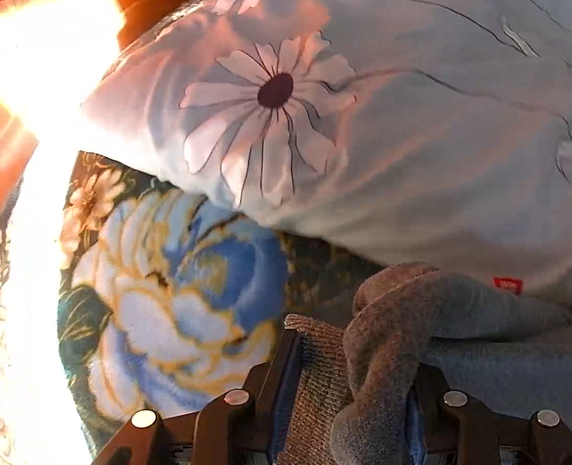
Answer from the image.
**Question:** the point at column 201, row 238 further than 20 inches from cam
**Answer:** Nope.

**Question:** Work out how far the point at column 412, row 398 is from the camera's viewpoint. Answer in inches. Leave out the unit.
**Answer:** 3.0

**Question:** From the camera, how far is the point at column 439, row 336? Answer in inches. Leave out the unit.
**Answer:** 3.9

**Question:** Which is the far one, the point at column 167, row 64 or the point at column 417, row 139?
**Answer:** point at column 167, row 64

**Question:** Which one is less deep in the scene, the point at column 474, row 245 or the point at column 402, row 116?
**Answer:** point at column 474, row 245

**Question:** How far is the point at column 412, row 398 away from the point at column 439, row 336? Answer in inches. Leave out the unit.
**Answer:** 1.2

